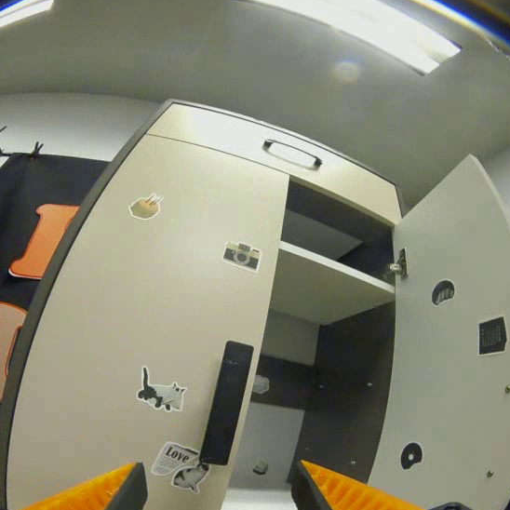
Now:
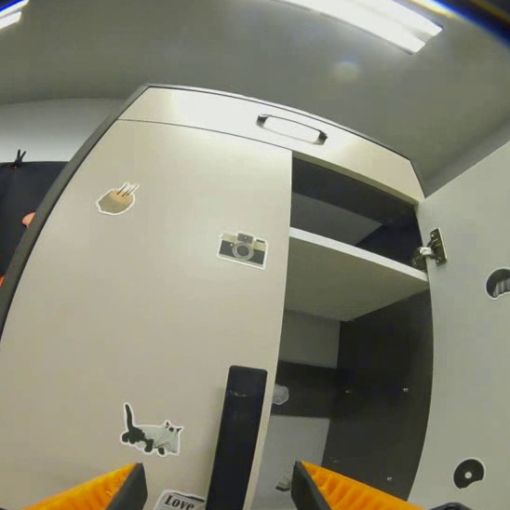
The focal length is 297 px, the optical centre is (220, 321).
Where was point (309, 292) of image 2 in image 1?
[294, 297]
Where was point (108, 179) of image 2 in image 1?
[137, 187]
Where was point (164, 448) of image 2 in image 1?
[170, 404]
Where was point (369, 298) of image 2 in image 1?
[344, 305]
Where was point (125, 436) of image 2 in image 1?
[140, 393]
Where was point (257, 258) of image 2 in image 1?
[252, 264]
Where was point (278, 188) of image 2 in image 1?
[275, 207]
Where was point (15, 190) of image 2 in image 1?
[30, 180]
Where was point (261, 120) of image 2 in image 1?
[266, 145]
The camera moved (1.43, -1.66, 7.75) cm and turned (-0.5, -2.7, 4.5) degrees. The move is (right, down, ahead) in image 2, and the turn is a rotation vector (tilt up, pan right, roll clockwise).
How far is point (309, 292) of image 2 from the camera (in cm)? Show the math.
In image 1: (294, 297)
Lens distortion: small
Without the rotation = (294, 297) rotated by (0.5, 2.7, -4.5) degrees = (307, 288)
Shift in y = 288 - 292 = -4 px, too small to triangulate
Depth ~ 46.1 cm
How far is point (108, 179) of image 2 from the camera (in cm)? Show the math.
In image 1: (137, 187)
Lens distortion: too large to triangulate
Depth ~ 27.4 cm
